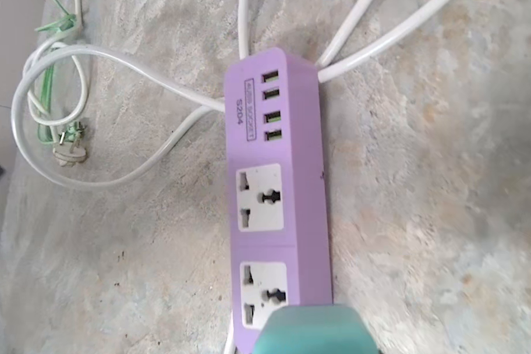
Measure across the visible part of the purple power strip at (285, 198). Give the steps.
Real span ≈ 5.7 cm
Edges: (228, 202), (325, 196)
Span in pixels = √((325 − 228)² + (202 − 196)²) = 97 px
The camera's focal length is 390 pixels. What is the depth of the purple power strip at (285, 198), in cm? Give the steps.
Depth = focal length × real span / span in pixels = 390 × 5.7 / 97 = 22.9 cm
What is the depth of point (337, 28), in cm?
25.3
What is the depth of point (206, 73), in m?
0.33
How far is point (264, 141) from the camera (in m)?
0.22
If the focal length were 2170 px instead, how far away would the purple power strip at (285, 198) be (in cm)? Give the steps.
Depth = focal length × real span / span in pixels = 2170 × 5.7 / 97 = 127.5 cm
